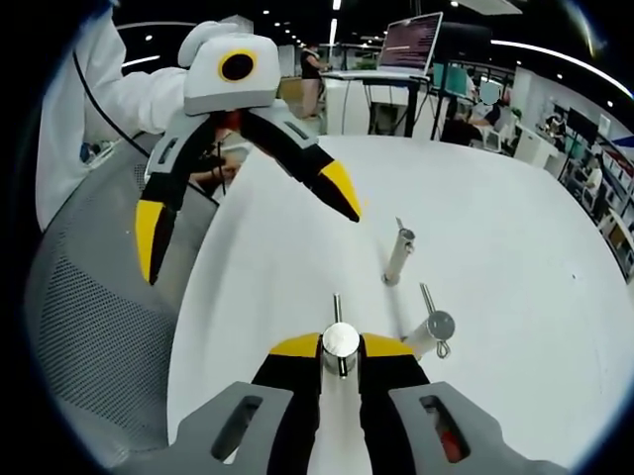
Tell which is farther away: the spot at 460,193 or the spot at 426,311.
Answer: spot at 460,193
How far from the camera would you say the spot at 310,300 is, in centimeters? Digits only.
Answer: 18.6
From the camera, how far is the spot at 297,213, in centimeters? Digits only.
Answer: 27.0
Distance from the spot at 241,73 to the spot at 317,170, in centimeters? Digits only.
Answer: 9.7
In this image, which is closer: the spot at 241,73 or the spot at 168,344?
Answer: spot at 241,73
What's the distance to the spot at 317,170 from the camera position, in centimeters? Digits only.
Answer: 14.9
